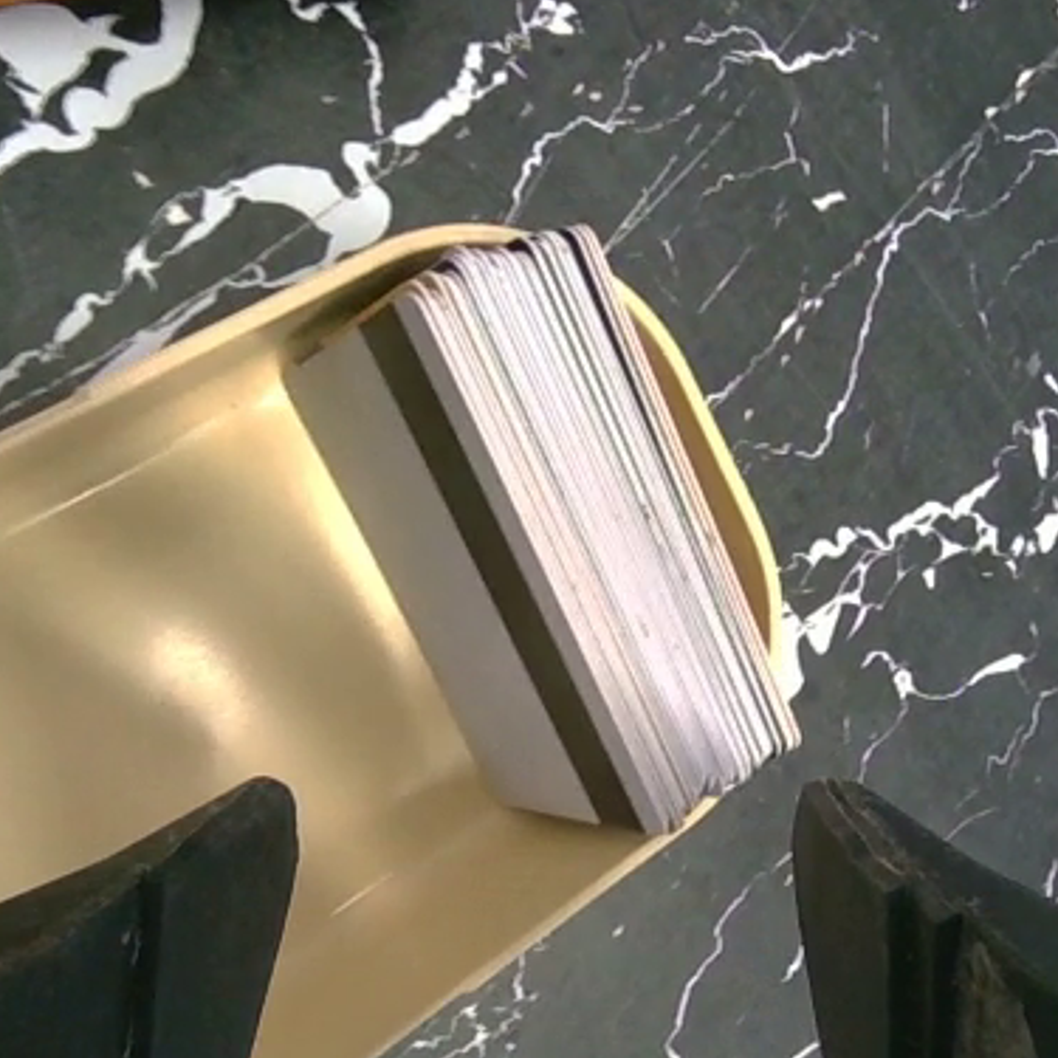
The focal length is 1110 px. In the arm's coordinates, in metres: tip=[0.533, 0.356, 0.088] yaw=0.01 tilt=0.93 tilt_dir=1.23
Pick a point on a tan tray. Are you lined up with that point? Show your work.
Tan tray: pixel (32, 647)
Where the gripper would land if lowered vertically: (415, 754)
Error right in the picture ≈ -0.063 m
Error up in the picture ≈ 0.020 m
Picture right, in the arm's axes = (cos(yaw), sin(yaw)) = (cos(0.01), sin(0.01)) = (1.000, 0.010)
Picture up, in the arm's axes = (-sin(yaw), cos(yaw)) = (-0.010, 1.000)
Move = error right × picture right + error up × picture up = -0.063 × (1.000, 0.010) + 0.020 × (-0.010, 1.000) = (-0.063, 0.019) m
Target = tip + move = (0.533, 0.356) + (-0.063, 0.019) = (0.470, 0.375) m
Length of the move = √((-0.063)² + 0.019²) = 0.066 m
Lined up (within 0.02 m)? 0.066 ≥ 0.02, so no
